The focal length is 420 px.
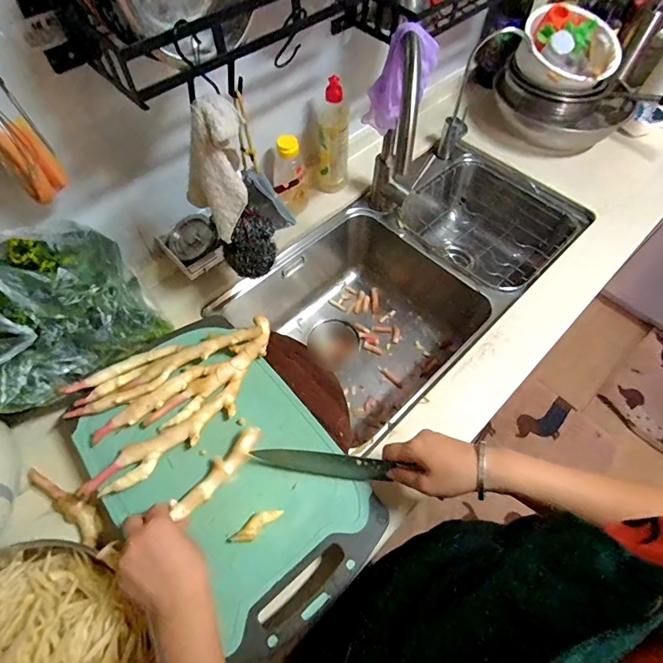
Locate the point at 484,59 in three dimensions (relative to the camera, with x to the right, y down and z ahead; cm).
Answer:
(38.2, -68.0, 104.2)

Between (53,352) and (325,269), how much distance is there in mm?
595

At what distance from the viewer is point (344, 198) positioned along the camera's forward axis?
88.6 centimetres

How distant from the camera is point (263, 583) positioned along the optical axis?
1.585 ft

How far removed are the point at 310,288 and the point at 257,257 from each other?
0.394 metres

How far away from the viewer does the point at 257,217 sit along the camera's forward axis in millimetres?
610

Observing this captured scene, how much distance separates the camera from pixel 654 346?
1608 mm

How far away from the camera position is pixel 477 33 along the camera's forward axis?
1066 millimetres

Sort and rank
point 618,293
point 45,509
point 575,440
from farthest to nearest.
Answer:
point 618,293 → point 575,440 → point 45,509

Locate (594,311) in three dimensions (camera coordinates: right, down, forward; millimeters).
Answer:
(1106, -85, 1750)

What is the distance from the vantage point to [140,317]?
633 mm

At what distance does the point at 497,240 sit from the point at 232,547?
0.866 m

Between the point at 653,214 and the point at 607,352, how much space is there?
0.719 m

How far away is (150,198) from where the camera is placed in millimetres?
687

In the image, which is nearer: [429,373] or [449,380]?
[449,380]

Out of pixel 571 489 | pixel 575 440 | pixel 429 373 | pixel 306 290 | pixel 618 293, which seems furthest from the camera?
pixel 618 293

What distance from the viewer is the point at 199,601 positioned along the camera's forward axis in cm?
39.1

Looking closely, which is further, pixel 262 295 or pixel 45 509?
pixel 262 295

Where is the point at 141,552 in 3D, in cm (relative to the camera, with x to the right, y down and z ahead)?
(-18.2, 21.2, 40.0)

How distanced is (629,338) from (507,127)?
4.119ft

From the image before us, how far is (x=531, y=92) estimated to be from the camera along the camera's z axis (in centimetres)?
90.1

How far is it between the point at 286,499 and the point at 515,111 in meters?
0.936

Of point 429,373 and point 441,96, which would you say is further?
point 441,96
